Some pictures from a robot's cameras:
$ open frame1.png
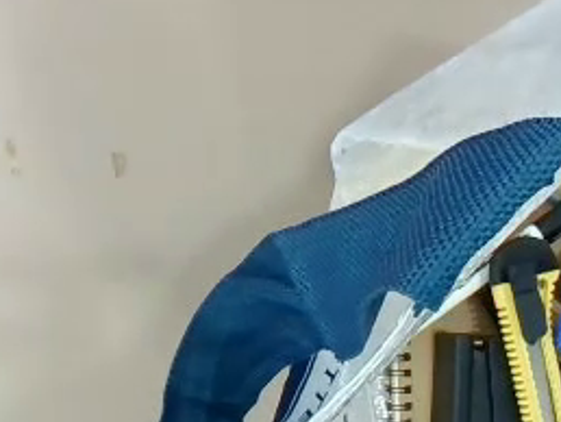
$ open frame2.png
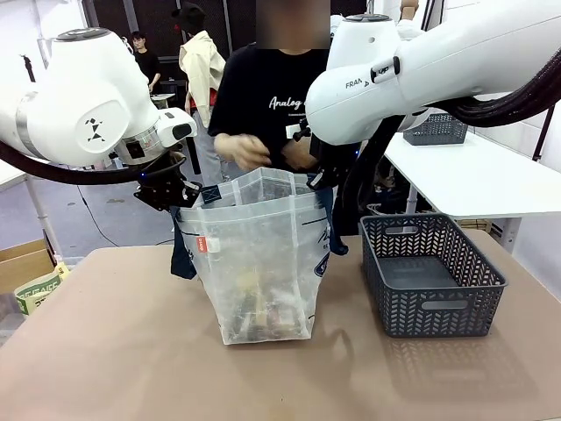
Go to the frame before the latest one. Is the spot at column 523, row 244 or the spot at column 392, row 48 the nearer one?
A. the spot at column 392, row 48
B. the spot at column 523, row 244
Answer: B
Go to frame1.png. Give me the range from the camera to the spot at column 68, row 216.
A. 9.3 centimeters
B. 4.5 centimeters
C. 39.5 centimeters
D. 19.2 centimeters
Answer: C
